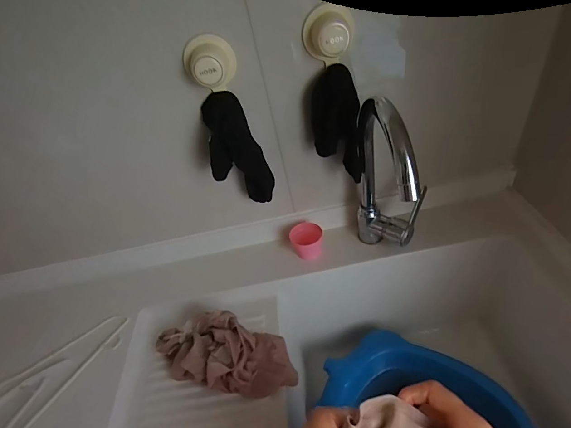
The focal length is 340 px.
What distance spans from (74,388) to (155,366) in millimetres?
122

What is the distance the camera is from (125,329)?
23.18 inches

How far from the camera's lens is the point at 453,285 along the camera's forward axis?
66.1cm

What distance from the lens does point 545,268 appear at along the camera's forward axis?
1.792 ft

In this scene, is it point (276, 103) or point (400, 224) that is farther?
point (400, 224)

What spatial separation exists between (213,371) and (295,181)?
1.077ft

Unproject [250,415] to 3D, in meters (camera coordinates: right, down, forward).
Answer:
(-0.049, 0.280, 0.474)

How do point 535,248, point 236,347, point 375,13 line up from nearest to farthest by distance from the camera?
point 236,347 → point 535,248 → point 375,13

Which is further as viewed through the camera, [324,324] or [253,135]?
[324,324]

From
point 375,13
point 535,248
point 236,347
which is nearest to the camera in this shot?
point 236,347

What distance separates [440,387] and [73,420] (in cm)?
50.8

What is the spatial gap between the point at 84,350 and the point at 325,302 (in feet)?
1.391

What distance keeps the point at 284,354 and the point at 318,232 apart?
0.711 feet

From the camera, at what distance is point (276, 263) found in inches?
30.95

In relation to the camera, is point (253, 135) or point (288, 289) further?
point (288, 289)

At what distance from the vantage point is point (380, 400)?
31.8 cm

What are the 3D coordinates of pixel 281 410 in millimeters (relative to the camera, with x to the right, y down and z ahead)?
(-6, 272, 472)

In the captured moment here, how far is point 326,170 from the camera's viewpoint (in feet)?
1.941

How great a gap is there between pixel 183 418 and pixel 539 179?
2.156 feet

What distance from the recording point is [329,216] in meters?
0.651

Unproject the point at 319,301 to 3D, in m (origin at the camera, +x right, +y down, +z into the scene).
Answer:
(0.064, 0.166, 0.646)

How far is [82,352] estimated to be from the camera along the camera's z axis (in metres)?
0.570

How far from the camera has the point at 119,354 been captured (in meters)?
0.557
